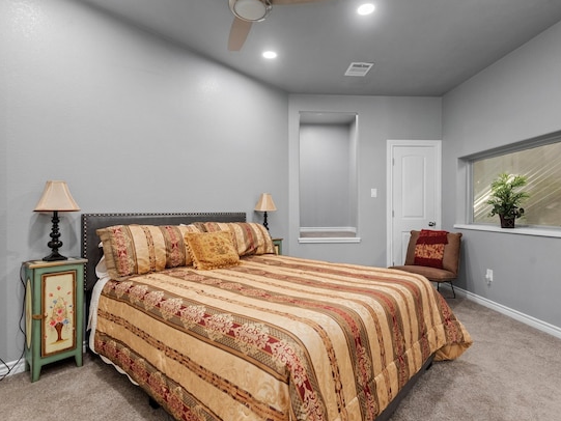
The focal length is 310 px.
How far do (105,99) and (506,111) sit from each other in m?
4.06

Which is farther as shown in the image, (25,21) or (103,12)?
(103,12)

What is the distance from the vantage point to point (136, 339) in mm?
1807

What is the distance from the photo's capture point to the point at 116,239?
2.26m

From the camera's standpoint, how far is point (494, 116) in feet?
11.6

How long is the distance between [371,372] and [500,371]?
137 cm

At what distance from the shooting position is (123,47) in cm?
282

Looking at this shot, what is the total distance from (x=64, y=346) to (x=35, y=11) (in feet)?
7.98

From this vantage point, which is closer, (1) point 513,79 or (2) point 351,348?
(2) point 351,348

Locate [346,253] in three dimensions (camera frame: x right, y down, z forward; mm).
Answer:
(985, 638, 4513)

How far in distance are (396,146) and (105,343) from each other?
13.9ft

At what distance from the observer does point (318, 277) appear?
6.93 ft

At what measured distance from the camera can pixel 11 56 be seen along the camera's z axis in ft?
7.28

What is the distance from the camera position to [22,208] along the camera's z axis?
2249 millimetres

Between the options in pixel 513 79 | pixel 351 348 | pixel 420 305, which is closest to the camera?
pixel 351 348

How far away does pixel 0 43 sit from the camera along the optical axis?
2.17 m

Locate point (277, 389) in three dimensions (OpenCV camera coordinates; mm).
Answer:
(-10, 611, 1045)

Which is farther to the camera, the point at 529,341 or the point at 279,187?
the point at 279,187

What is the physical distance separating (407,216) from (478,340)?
2198mm

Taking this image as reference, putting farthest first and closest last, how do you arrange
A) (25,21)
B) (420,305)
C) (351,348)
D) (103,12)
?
(103,12) > (25,21) > (420,305) > (351,348)

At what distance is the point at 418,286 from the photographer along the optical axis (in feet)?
6.61

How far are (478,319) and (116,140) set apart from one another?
394 cm

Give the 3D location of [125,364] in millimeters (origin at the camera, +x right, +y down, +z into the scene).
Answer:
(-933, 932, 1875)
